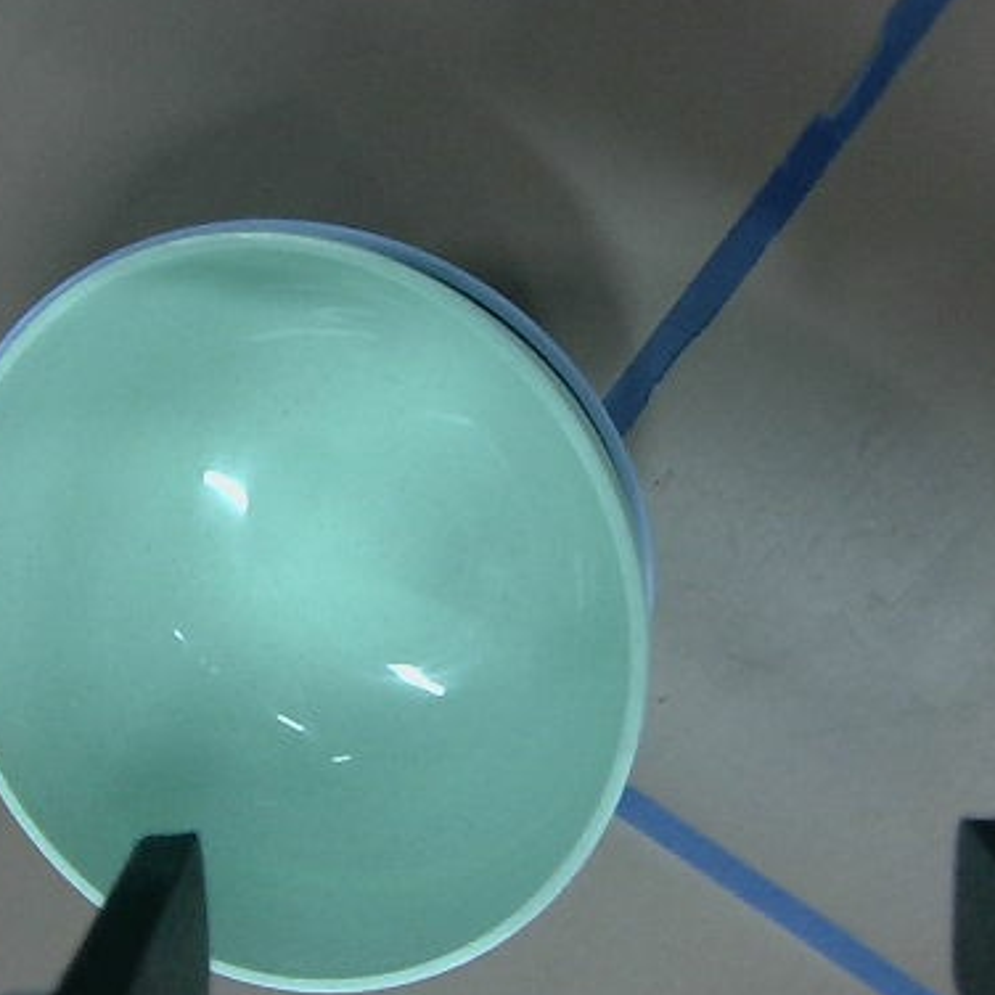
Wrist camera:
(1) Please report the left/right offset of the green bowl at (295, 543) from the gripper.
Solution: 6.0 cm to the left.
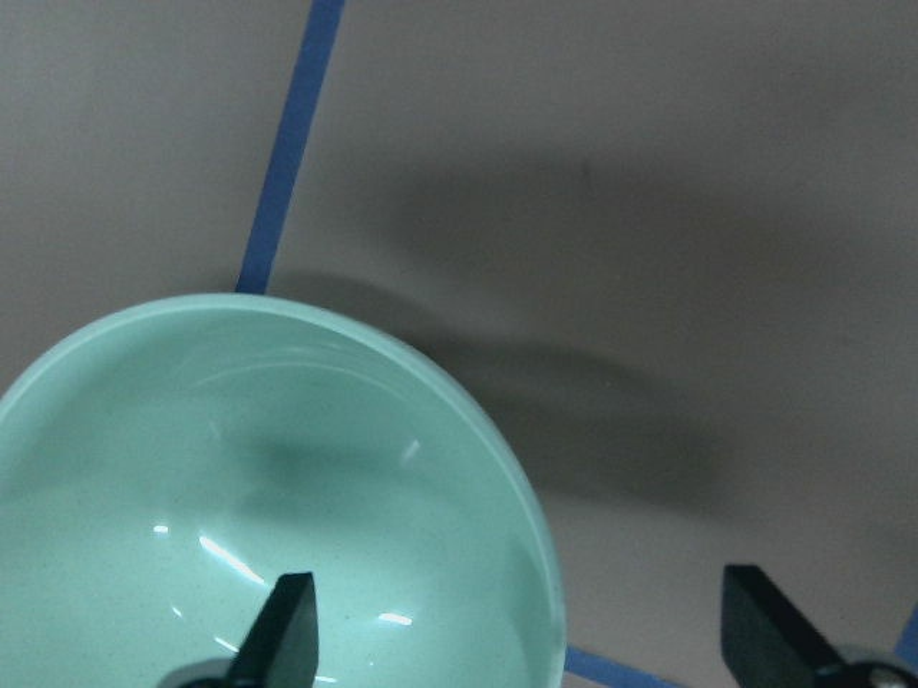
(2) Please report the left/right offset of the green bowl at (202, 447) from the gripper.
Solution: 9.2 cm to the left.
